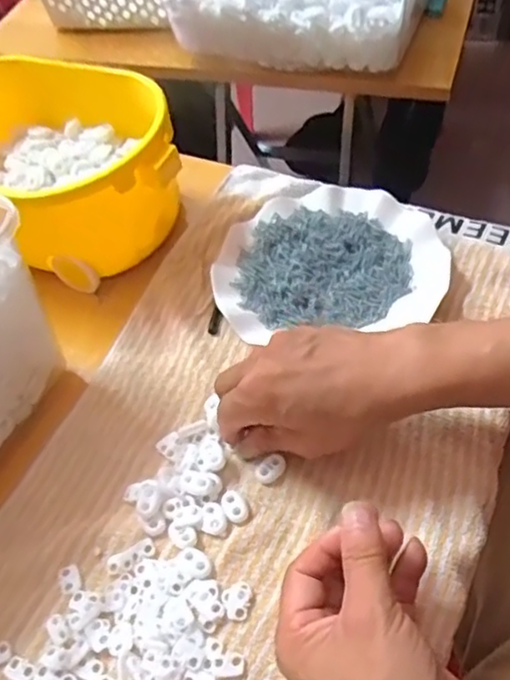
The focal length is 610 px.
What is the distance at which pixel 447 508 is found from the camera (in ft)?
1.199

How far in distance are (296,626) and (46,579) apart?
0.184 m

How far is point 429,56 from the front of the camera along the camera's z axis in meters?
0.739

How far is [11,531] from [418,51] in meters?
0.669

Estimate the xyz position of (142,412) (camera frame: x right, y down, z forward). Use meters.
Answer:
(-0.081, 0.055, 0.454)

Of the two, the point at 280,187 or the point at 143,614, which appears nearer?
the point at 143,614

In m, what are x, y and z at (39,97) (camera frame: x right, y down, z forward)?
(-0.189, -0.212, 0.610)

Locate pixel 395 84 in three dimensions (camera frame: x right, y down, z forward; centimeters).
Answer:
(16.0, -28.1, 71.1)

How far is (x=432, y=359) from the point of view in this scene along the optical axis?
34.0 cm

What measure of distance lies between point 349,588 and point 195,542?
139 mm

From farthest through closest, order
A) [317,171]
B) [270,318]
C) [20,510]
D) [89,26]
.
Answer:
[317,171]
[89,26]
[270,318]
[20,510]

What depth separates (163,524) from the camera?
38.9 centimetres

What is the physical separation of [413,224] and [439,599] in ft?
1.020

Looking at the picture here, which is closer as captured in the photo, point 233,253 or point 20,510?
point 20,510

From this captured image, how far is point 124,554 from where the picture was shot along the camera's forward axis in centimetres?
38.3

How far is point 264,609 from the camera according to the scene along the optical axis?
0.348m

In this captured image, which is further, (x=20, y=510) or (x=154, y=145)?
(x=154, y=145)

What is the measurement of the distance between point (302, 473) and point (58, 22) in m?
0.707

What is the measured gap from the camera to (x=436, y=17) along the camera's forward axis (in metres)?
0.794

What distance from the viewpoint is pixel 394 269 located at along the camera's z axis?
0.493 metres

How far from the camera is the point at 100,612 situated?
361mm

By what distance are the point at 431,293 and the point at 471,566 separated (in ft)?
0.698

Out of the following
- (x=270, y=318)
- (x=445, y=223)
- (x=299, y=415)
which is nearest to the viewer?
(x=299, y=415)
